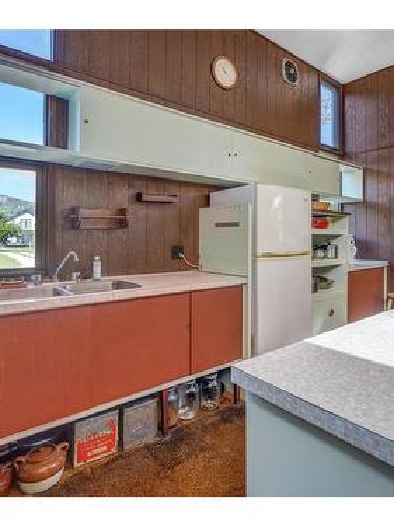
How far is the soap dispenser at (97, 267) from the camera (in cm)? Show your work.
Edges: (97, 255), (96, 279)
Real span ≈ 16.2 cm
Span in the image = √((97 - 96)² + (279 - 255)²) = 24 px
Focal length ≈ 330 px
Distance from the camera = focal length × real span / span in the image = 330 × 16.2 / 24 = 222.8 cm
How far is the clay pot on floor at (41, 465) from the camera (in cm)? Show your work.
Edges: (14, 463), (66, 463)
Real span ≈ 25.2 cm
Span in the image = 66 - 14 = 52 px
Distance from the camera = focal length × real span / span in the image = 330 × 25.2 / 52 = 159.9 cm
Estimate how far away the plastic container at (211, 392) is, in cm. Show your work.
Edges: (211, 374), (211, 410)
Real span ≈ 26.5 cm
Span in the image = 410 - 374 = 36 px
Distance from the camera = focal length × real span / span in the image = 330 × 26.5 / 36 = 242.9 cm
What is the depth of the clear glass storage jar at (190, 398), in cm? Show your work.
Edges: (189, 381), (188, 420)
Real span ≈ 26.5 cm
Span in the image = √((189 - 188)² + (420 - 381)²) = 39 px
Distance from the camera = focal length × real span / span in the image = 330 × 26.5 / 39 = 224.2 cm
